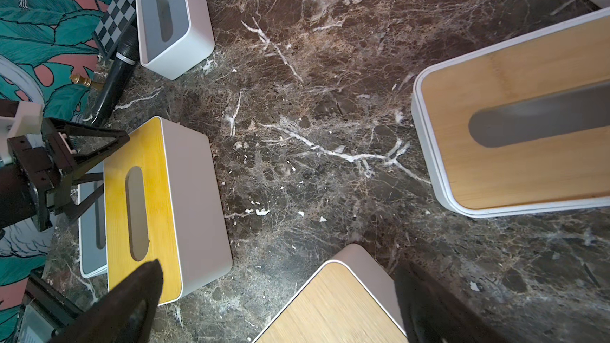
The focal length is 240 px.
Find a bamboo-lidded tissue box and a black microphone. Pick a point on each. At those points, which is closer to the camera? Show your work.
Bamboo-lidded tissue box: at (165, 223), depth ≈ 27.2 cm
Black microphone: at (125, 60), depth ≈ 50.2 cm
Depths: 27.2 < 50.2
Answer: bamboo-lidded tissue box
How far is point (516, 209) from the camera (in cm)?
17.2
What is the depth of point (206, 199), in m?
0.332
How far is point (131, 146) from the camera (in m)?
0.325
